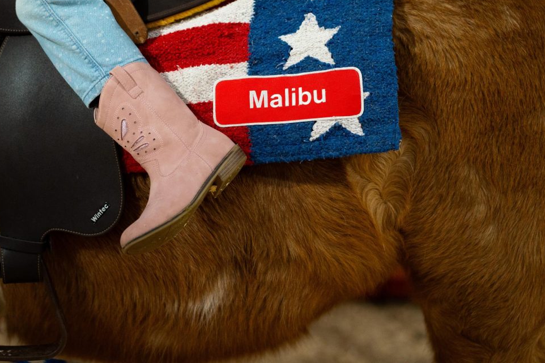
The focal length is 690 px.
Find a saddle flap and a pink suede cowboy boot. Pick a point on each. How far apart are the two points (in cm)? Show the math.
Saddle flap: pixel (42, 158), depth: about 96.4 cm
Pink suede cowboy boot: pixel (164, 152), depth: about 87.7 cm
Difference across the image: about 18.1 cm
Depth difference = 96.4 - 87.7 = 8.7 cm
Straight-line distance = sqrt(difference across the image^2 + depth difference^2) = sqrt(18.1^2 + 8.7^2) = 20.1 cm
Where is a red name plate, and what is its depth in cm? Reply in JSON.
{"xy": [288, 97], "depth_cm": 90.5}
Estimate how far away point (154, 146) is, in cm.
88.0
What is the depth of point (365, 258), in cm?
99.0
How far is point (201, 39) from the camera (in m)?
0.940
